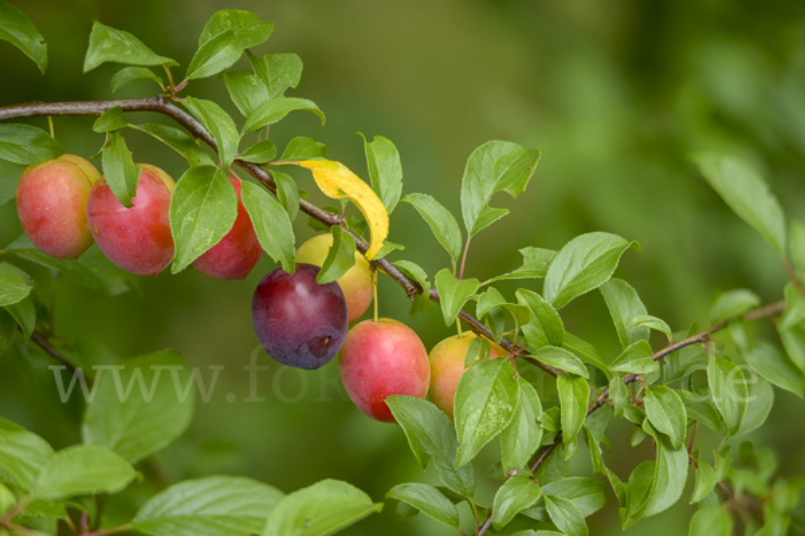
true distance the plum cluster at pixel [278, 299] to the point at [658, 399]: 10.4 centimeters
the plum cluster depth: 22.4 centimeters
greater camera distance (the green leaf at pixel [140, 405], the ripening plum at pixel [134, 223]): the ripening plum
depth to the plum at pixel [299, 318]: 22.1 centimeters
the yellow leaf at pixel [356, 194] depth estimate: 20.8 centimeters
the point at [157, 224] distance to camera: 21.9 centimeters
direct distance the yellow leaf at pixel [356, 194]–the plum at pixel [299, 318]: 3.9 centimeters
